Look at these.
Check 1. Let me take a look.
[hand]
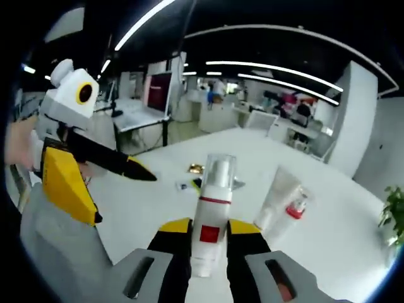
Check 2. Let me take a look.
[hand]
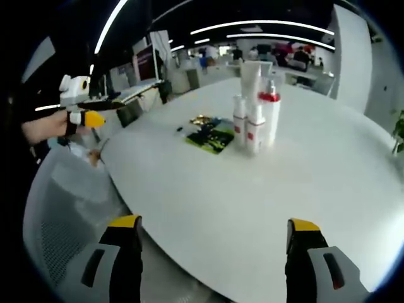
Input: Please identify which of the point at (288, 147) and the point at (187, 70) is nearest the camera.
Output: the point at (288, 147)
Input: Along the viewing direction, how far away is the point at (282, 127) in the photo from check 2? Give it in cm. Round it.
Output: 35 centimeters
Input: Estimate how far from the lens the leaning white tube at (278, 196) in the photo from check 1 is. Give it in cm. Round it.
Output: 22 centimeters
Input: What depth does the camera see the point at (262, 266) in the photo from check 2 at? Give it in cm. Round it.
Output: 12 centimeters
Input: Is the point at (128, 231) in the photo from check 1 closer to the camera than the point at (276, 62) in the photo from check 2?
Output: yes
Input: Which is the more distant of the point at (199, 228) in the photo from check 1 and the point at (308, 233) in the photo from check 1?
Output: the point at (308, 233) in the photo from check 1
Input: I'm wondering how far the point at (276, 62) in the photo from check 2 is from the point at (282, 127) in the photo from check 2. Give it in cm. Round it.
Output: 361 centimeters
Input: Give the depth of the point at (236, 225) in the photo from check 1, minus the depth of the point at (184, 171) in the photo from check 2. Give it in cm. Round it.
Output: -19 centimeters
